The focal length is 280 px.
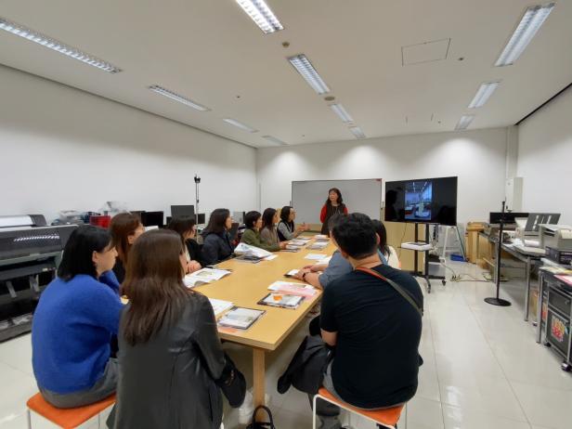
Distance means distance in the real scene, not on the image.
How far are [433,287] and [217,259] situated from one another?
3.38 m

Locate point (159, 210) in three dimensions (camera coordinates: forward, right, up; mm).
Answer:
(5785, -2623, 86)

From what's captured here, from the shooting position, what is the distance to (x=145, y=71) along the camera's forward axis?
3.71 m

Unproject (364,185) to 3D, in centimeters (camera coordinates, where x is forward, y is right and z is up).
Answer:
(682, 191, 71)

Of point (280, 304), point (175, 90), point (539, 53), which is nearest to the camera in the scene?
point (280, 304)

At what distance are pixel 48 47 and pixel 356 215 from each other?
3947 millimetres

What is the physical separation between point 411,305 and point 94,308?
1337mm

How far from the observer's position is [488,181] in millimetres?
6766

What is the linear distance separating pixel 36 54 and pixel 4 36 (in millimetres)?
347

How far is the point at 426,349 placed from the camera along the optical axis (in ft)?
8.60

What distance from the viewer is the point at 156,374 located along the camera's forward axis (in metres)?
0.97

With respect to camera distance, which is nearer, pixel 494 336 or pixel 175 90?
pixel 494 336

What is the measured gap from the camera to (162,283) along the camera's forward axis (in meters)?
1.03

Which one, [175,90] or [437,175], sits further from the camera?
[437,175]

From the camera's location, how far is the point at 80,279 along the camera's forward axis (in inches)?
47.4

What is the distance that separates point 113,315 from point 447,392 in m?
2.28

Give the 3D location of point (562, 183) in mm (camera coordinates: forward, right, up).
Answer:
(4375, 4324, 487)

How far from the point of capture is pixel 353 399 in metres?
1.22

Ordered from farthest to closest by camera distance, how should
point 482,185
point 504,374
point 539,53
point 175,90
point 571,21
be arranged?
point 482,185
point 175,90
point 539,53
point 571,21
point 504,374

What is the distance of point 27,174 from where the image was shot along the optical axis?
3771mm

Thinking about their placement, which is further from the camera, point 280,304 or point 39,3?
point 39,3

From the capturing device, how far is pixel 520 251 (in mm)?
3225

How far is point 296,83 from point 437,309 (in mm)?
3635
